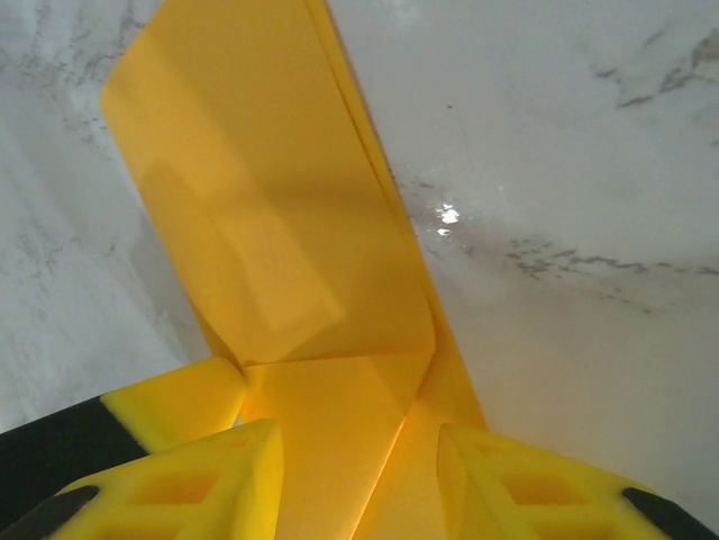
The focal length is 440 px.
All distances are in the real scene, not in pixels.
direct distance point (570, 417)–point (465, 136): 2.1 inches
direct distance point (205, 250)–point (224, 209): 0.8 inches
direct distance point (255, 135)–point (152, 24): 2.0 inches
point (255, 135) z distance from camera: 4.3 inches
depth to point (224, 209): 5.0 inches
